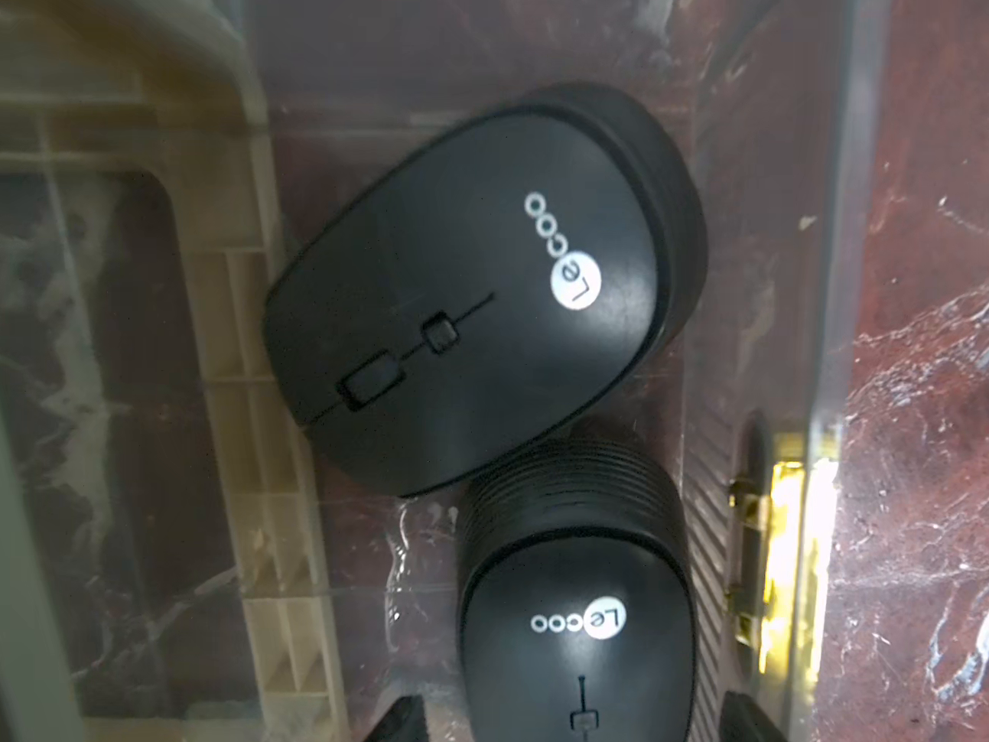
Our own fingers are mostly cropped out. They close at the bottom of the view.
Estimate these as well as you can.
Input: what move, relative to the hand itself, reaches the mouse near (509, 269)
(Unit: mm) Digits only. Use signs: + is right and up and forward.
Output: -12, 69, 35
